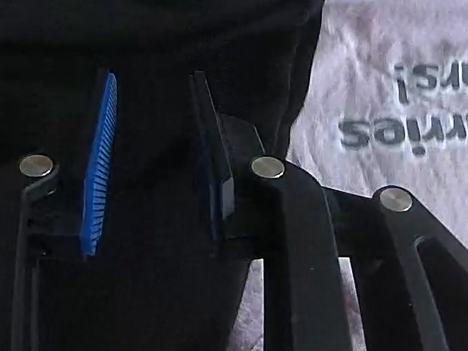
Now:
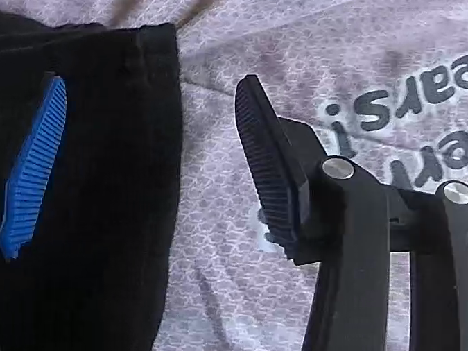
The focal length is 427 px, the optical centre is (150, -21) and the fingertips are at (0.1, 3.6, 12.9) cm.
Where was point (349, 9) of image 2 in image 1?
[421, 2]
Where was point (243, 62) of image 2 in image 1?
[344, 18]
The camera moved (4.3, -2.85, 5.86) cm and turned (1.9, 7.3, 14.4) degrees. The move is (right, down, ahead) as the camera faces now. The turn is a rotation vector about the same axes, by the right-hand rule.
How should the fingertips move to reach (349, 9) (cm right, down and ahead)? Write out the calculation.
Same point in image 1: (421, 2)
Lens distortion: too large to triangulate
Depth by eye ≈ 17.8 cm
Right of the camera ≈ 9.0 cm
Down from the camera ≈ 1.4 cm
From the fingertips = (right, down, depth) - fingertips = (9.0, 1.4, 17.8) - (0.1, 3.6, 12.9) = (8.9, -2.2, 4.9) cm
Between the fingers? no
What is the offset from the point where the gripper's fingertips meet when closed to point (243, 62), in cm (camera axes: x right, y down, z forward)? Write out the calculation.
Same point in image 1: (344, 18)
Lens distortion: large, but it has little effect on this depth
Without the rotation = (344, 18) rotated by (-1.9, -7.3, -14.4) degrees = (287, -11)
Shift in y = -11 - 62 = -73 px
Pixels from centre = -11 - (-21) = 10 px
Depth = (focal length × move down - pixels from centre × move ahead) / shift = (427 × (-2.85) - 10 × 5.86) / (-73) = (-1216.95 - 58.6) / (-73) = -1275.55 / (-73) = 17.5 cm
Right of the camera = (x - centre x) × depth / focal length = (243 - 150) × 17.5 / 427 = 3.8 cm
Down from the camera = (y - centre y) × depth / focal length = (62 - (-21)) × 17.5 / 427 = 3.4 cm
From the fingertips = (right, down, depth) - fingertips = (3.8, 3.4, 17.5) - (0.1, 3.6, 12.9) = (3.7, -0.2, 4.6) cm
Between the fingers? no
